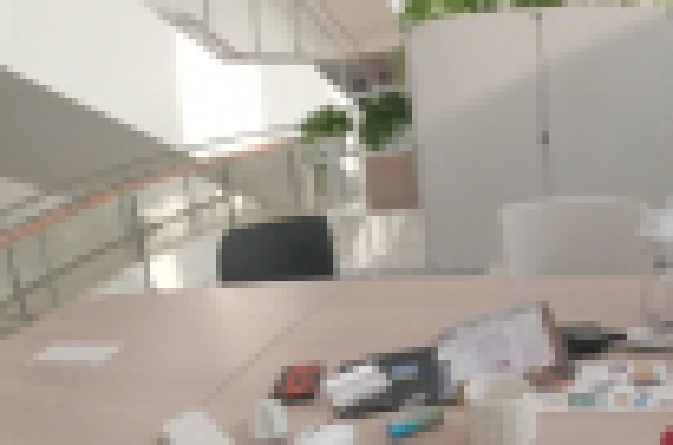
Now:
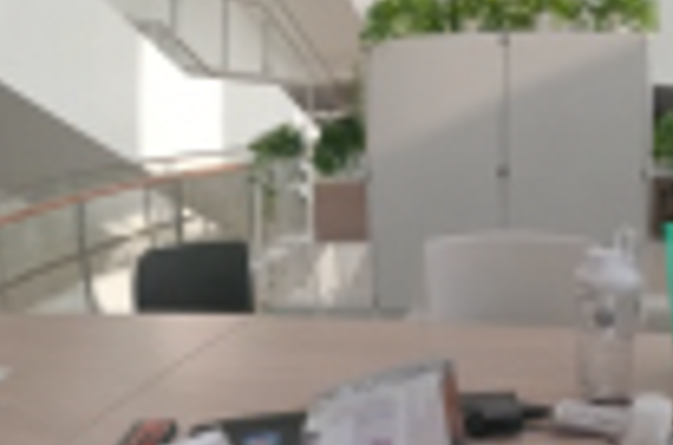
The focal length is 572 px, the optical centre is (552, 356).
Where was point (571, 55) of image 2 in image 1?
[601, 27]
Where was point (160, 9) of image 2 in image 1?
[189, 2]
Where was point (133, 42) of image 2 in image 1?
[168, 36]
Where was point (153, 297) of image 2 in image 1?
[236, 271]
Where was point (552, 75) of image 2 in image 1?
[584, 46]
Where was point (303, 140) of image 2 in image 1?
[350, 119]
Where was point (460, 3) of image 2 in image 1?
out of view
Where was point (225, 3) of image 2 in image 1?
out of view
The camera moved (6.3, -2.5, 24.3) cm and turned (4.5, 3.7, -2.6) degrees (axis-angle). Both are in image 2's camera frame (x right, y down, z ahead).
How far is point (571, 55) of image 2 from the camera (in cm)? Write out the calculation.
In image 1: (601, 27)
Lens distortion: too large to triangulate
Estimated depth ~ 263.1 cm
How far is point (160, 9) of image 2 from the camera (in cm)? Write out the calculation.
In image 1: (189, 2)
Lens distortion: too large to triangulate
Estimated depth ~ 318.0 cm
